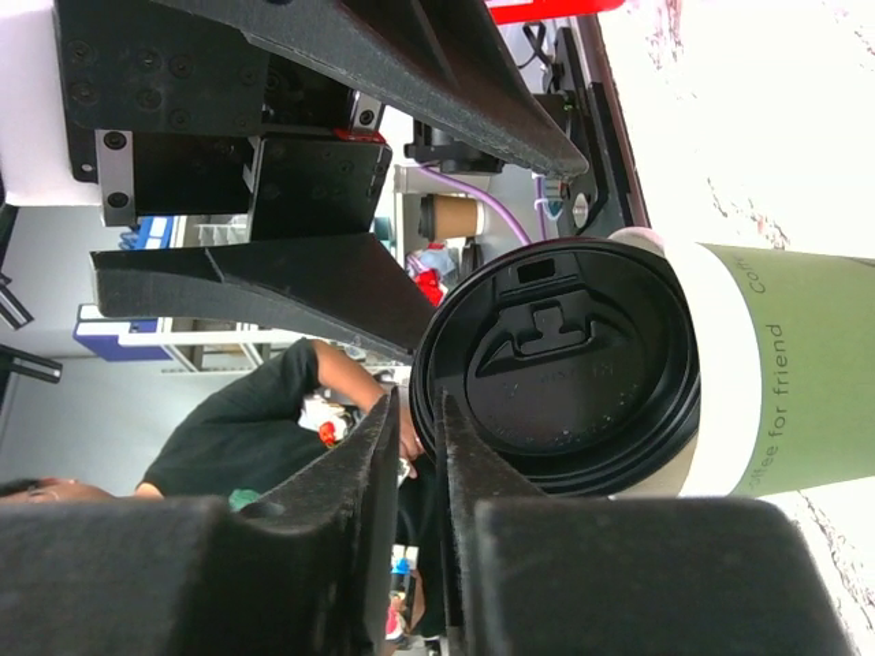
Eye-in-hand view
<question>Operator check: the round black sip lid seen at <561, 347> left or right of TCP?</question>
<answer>For the round black sip lid seen at <561, 347>, it's right.</answer>
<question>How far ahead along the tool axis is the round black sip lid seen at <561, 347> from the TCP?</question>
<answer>Approx. 2.1 centimeters.</answer>
